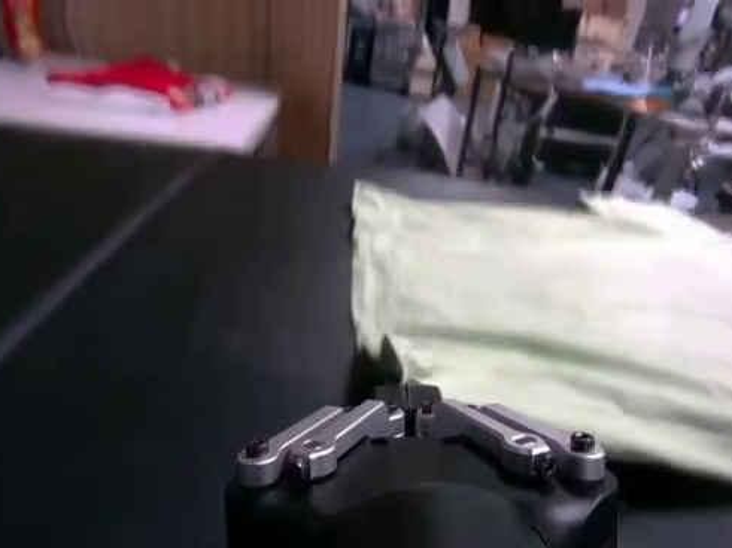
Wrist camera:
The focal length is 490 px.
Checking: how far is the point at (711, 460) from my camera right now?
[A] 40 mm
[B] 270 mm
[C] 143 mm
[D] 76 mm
B
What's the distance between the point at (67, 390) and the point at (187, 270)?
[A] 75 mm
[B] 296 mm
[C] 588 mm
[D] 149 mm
D
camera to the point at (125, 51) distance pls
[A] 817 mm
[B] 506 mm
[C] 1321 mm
C
